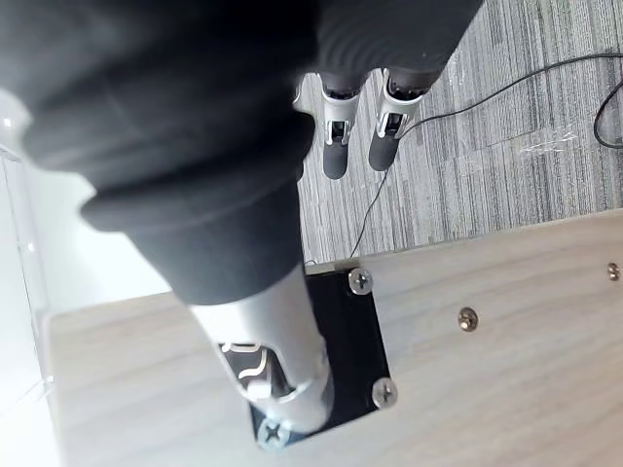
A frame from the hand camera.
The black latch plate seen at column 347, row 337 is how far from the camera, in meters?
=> 0.100m from the camera.
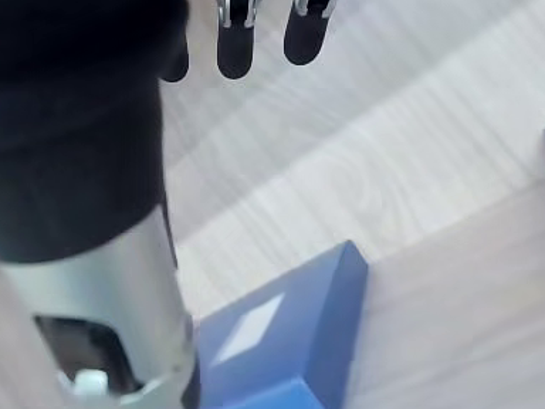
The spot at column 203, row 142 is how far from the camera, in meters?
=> 0.481m from the camera.
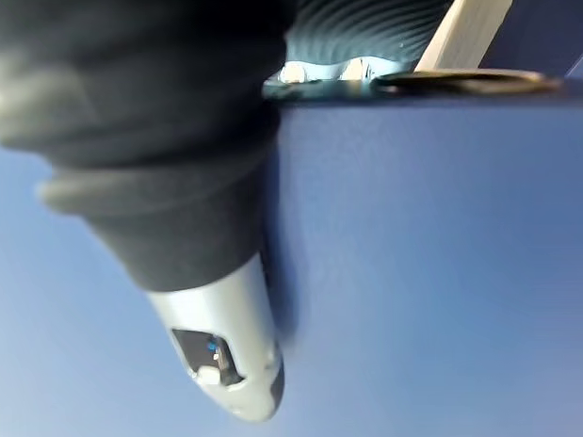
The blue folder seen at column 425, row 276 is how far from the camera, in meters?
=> 0.087m from the camera.
